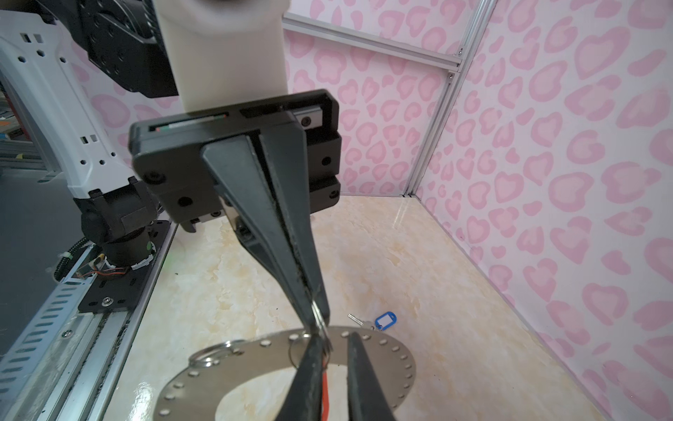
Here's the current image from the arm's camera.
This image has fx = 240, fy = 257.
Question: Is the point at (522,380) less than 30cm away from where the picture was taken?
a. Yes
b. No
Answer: b.

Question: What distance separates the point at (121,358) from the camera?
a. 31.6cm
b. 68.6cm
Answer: a.

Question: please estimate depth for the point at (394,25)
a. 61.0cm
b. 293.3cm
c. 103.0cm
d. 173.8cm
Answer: a.

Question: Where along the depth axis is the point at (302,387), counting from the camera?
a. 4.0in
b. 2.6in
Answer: b.

